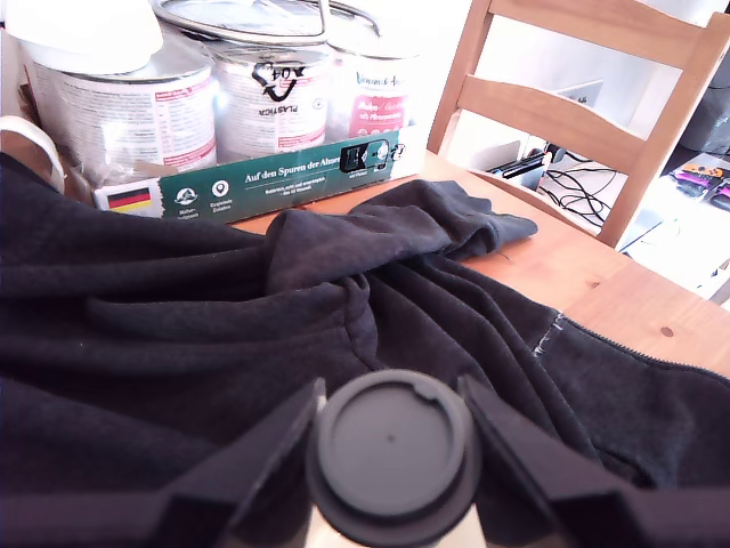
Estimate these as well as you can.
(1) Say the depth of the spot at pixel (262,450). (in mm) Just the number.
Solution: 93
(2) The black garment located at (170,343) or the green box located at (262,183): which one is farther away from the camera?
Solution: green box
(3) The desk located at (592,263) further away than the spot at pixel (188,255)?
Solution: Yes.
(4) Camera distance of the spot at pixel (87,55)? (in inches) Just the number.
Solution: 12.2
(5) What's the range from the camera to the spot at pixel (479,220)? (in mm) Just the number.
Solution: 419
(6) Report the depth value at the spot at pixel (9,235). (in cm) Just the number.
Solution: 30.8
